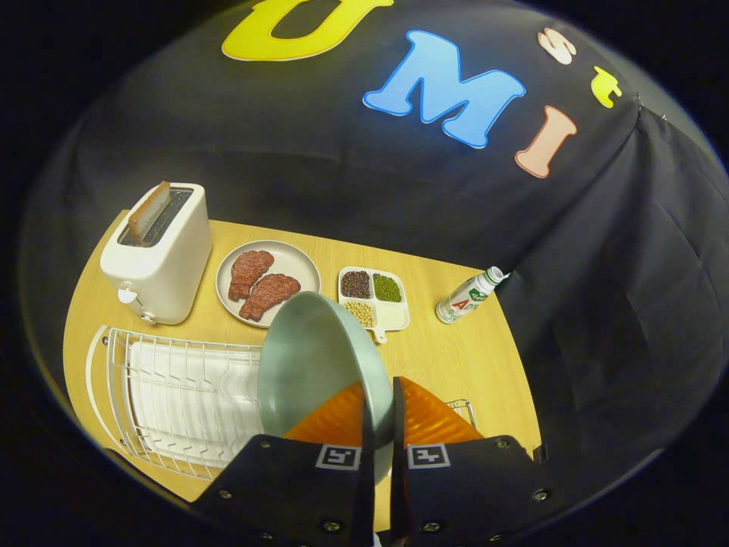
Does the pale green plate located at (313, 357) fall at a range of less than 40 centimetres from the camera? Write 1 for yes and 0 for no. 1
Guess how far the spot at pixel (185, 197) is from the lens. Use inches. Around 12.4 inches.
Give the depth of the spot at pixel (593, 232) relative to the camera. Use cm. Depth: 59.3 centimetres.
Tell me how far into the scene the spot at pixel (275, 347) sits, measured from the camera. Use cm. The camera is 23.4 centimetres from the spot at pixel (275, 347).
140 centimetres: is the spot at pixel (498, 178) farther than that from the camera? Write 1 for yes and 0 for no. 0
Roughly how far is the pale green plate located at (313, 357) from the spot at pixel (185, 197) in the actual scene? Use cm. Approximately 35.6 centimetres.
